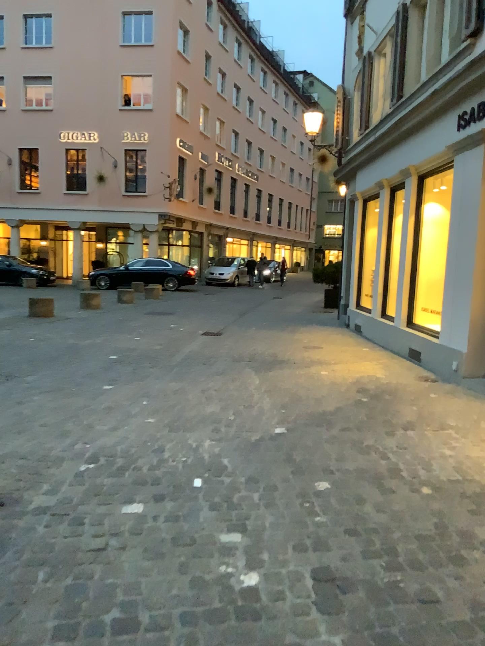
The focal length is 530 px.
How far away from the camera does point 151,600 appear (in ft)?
6.61

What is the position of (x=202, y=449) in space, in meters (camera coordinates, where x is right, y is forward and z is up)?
(-0.27, 3.66, -0.92)

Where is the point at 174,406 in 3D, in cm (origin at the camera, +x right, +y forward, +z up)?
(-59, 468, -79)

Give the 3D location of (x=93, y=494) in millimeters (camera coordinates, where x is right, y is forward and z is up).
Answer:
(-802, 2895, -970)

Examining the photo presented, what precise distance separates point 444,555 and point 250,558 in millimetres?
863

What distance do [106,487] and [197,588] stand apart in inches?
42.4

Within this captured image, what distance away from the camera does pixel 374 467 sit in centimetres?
338

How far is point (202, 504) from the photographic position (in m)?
2.81

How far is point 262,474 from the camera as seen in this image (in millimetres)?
3240

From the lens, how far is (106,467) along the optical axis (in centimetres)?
329

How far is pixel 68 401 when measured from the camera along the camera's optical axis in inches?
185

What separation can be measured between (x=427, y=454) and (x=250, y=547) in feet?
5.65

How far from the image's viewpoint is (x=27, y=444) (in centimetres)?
365

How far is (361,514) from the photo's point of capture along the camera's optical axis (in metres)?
2.73

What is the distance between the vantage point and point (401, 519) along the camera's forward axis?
2.68 meters

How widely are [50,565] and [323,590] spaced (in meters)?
1.12
